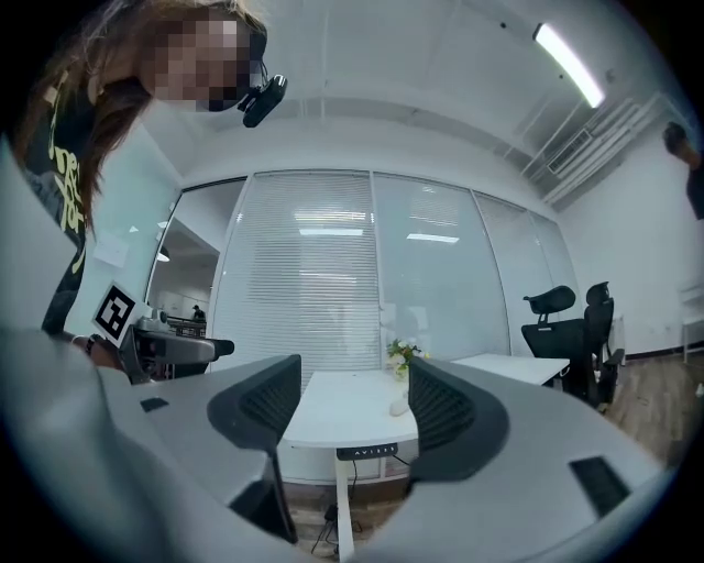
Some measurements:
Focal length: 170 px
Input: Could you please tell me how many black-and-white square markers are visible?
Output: There is one black-and-white square marker.
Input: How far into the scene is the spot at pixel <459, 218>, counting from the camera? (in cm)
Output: 129.7 cm
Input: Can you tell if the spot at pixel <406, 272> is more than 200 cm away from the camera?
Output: no
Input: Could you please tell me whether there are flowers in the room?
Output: Yes, there are some flowers in the room.
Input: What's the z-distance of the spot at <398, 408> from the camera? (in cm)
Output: 38.7 cm
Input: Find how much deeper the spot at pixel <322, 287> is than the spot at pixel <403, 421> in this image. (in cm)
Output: 68.1 cm
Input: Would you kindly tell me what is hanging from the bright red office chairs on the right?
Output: The office chairs on the right are black, not bright red.
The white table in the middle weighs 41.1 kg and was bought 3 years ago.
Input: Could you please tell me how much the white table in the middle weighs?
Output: 41.1 kg
